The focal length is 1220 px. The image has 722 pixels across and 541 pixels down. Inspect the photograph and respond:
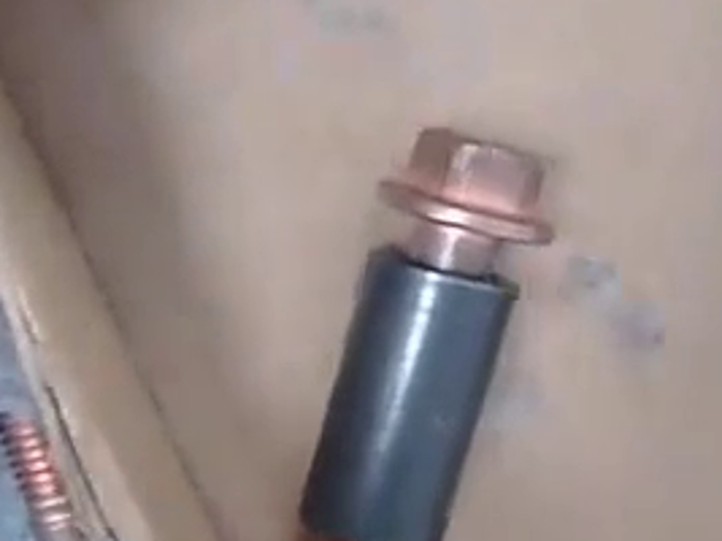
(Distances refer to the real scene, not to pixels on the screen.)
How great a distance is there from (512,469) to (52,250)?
0.243ft

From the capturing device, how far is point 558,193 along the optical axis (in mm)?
171

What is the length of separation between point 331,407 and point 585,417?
0.125ft

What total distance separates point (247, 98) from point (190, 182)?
0.042 feet

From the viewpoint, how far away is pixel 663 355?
0.587ft

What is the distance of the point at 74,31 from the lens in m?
0.151

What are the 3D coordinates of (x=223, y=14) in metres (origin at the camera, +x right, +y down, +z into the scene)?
(-0.017, -0.032, 0.156)

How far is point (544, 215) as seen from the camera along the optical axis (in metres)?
0.169

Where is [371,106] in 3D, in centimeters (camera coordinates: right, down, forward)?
(0.1, -2.1, 16.3)

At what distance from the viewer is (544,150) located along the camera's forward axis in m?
0.170

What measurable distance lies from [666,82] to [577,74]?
1.3 cm

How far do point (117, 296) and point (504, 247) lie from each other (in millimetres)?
53

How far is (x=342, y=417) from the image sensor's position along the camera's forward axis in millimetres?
160

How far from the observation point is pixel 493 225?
15.9cm

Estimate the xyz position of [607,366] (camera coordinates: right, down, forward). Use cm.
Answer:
(3.4, 1.4, 17.7)

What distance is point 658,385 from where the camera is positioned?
0.588 ft

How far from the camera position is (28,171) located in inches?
5.62

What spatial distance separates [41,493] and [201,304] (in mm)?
32
